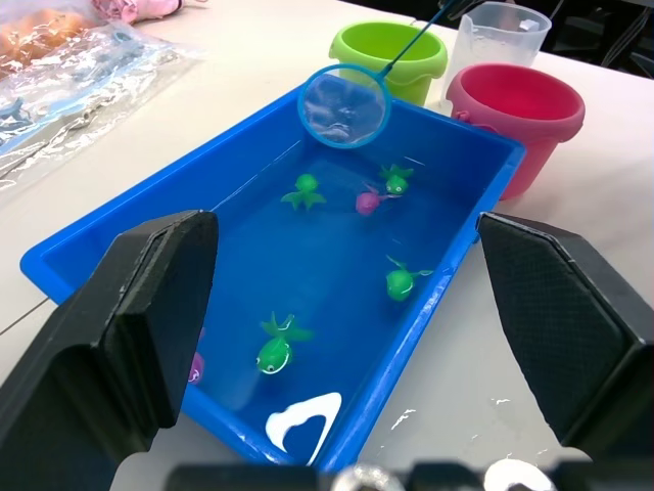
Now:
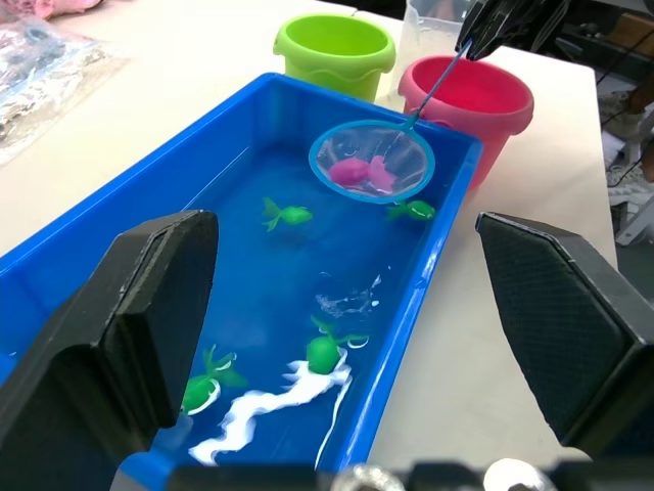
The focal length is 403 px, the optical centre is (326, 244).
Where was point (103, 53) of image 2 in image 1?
[176, 54]
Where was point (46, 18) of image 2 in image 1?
[130, 23]
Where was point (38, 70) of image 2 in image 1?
[120, 67]
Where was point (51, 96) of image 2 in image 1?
[129, 91]
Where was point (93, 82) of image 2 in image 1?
[165, 79]
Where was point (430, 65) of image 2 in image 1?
[480, 72]
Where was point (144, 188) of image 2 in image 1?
[201, 171]
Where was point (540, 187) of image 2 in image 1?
[588, 199]
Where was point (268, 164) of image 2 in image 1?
[315, 159]
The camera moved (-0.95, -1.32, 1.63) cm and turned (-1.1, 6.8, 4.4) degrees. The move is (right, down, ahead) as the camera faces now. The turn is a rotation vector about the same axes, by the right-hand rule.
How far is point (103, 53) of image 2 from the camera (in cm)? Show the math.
Match in image 1: (176, 54)
Lens distortion: small
With the camera's turn undone = (176, 54) rotated by (1.1, -6.8, -4.4) degrees = (101, 48)
Disparity in y = 48 - 53 = -5 px, too small to triangulate
Depth: about 51.2 cm
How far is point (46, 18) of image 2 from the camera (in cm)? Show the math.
Match in image 1: (130, 23)
Lens distortion: small
With the camera's turn undone = (130, 23) rotated by (1.1, -6.8, -4.4) degrees = (46, 15)
Disparity in y = 15 - 18 = -3 px, too small to triangulate
Depth: about 55.1 cm
